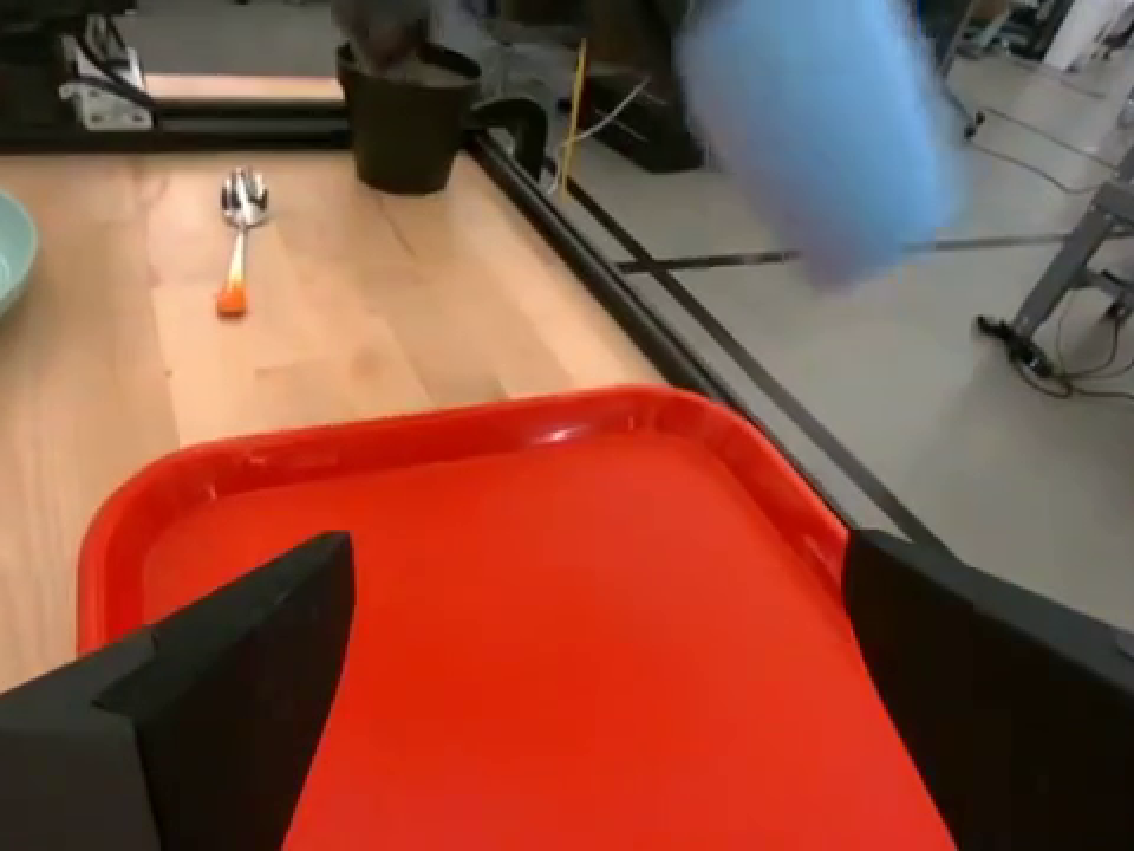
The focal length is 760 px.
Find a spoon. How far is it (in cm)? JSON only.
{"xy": [244, 192], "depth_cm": 56.6}
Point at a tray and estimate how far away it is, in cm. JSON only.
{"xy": [605, 696], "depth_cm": 32.1}
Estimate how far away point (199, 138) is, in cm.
63.7
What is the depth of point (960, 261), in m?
2.981
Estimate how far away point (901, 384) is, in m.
2.211
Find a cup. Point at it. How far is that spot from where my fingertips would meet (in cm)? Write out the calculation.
Where the fingertips would meet: at (597, 557), depth ~ 10.9 cm
Cup: at (412, 102), depth ~ 58.8 cm
Forward = object depth - fingertip depth = 58.8 - 10.9 = 47.9 cm
Right of the fingertips ~ -9.7 cm
Down from the fingertips ~ -27.0 cm
Total distance = sqrt(forward**2 + right**2 + down**2) = sqrt(47.9**2 + (-9.7)**2 + (-27.0)**2) = 55.8 cm
